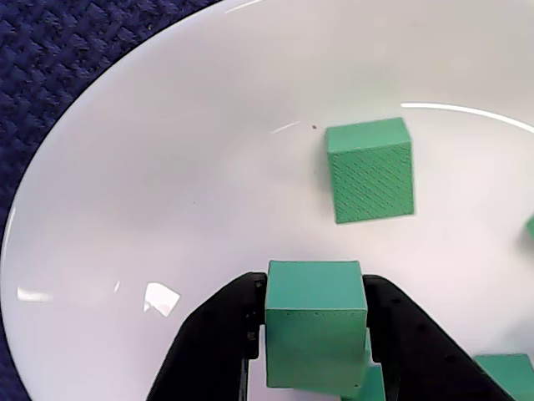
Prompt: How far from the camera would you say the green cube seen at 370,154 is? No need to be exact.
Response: Roughly 11 centimeters

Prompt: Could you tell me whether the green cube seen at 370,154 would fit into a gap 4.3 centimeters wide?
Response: Yes

